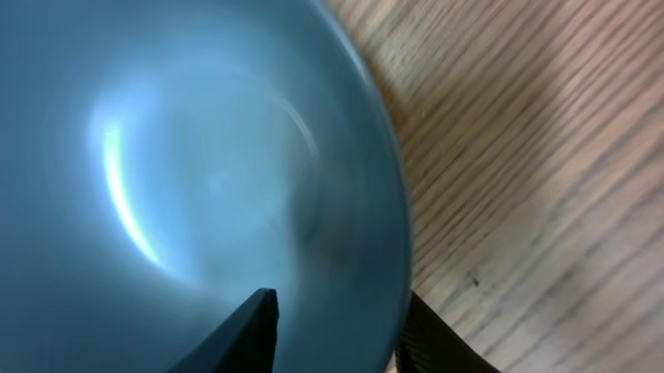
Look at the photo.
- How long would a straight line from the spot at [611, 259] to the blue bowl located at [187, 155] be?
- 172 mm.
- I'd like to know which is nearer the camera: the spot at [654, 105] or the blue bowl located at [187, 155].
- The spot at [654, 105].
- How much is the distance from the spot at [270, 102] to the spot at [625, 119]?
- 124 mm.
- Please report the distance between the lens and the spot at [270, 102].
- 130 mm.
